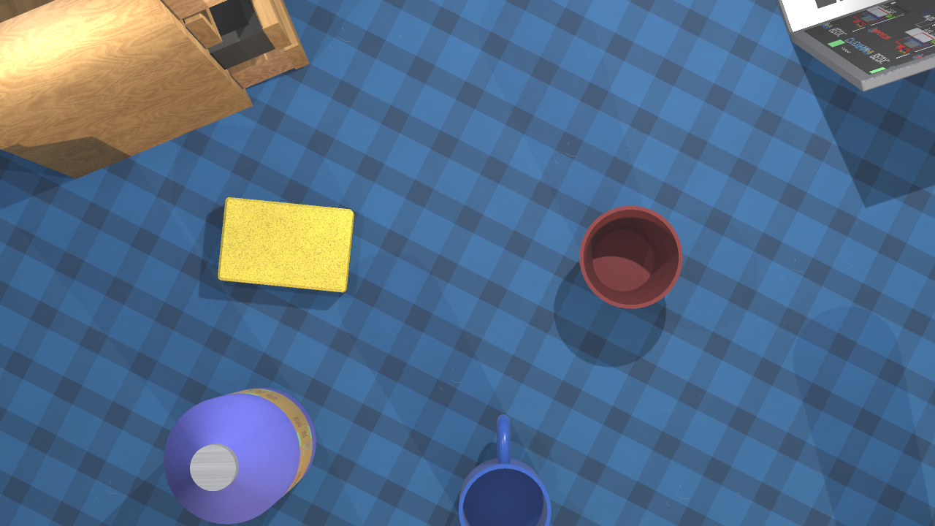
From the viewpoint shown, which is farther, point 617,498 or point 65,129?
point 617,498

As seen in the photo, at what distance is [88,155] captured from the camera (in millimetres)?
1539

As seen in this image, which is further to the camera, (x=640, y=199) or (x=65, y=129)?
(x=640, y=199)

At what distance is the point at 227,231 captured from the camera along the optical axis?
1.598 m

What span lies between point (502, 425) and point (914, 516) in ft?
1.141

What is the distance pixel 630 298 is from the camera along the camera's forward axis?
5.190 ft

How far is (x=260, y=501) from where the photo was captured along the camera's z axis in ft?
4.513

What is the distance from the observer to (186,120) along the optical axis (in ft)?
5.150

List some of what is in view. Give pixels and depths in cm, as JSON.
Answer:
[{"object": "bottle", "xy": [239, 454], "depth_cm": 133.8}, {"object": "mug", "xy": [503, 490], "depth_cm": 161.8}]

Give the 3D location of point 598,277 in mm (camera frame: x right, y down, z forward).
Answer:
(106, 12, 1623)

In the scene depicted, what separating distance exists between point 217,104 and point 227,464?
352 millimetres

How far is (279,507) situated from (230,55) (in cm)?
38.6

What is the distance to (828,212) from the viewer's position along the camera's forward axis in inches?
64.15

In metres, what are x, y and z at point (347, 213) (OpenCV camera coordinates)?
(-0.095, -0.039, 1.599)

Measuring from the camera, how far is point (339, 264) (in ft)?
5.241

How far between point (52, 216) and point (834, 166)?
635 mm

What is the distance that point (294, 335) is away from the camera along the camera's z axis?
162.6 cm
